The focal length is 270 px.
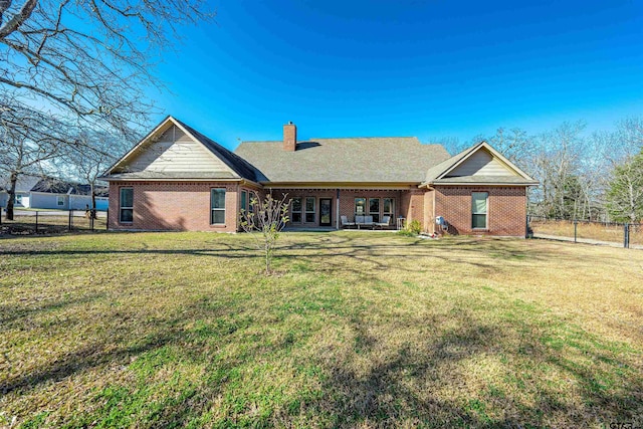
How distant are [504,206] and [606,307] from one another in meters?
10.6

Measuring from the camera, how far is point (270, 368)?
99.3 inches

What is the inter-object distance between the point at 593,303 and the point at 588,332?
146 cm

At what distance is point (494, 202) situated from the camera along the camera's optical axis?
13539 millimetres

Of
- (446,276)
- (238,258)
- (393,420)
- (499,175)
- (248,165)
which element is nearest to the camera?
(393,420)

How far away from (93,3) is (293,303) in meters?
8.24

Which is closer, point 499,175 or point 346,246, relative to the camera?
point 346,246

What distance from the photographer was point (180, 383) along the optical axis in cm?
229

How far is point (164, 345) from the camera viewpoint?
114 inches

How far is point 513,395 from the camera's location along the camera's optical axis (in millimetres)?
2225

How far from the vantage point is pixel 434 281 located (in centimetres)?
549

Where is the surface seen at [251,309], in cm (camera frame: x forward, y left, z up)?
(388, 102, -139)

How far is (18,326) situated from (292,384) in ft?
11.7

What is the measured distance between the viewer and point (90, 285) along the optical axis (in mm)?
4750

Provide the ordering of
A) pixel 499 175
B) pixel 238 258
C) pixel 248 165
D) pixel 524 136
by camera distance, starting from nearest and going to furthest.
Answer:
pixel 238 258, pixel 499 175, pixel 248 165, pixel 524 136

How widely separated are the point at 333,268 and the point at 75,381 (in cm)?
487

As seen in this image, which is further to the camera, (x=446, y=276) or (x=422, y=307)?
(x=446, y=276)

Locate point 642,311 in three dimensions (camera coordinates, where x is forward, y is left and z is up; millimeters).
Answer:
(4066, -4906, -1489)

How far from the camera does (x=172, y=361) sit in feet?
8.56

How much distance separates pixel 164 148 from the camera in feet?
45.8

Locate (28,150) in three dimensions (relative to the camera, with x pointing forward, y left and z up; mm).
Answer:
(6891, 7585, 1665)

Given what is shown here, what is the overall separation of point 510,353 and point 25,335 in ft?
17.8

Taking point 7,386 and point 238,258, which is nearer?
point 7,386
